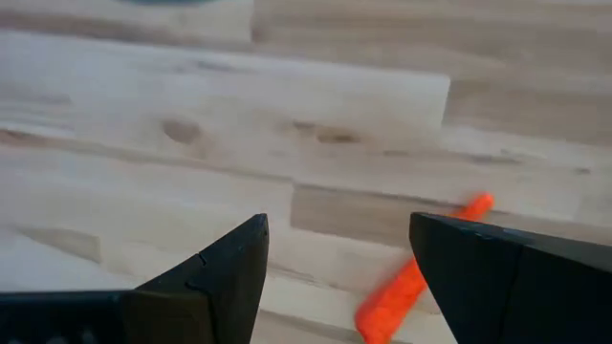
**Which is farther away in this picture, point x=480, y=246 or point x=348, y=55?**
Point x=348, y=55

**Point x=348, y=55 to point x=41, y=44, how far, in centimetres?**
Around 26.2 cm

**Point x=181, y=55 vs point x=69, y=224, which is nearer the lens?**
Point x=181, y=55

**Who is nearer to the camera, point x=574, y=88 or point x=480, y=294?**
Point x=480, y=294

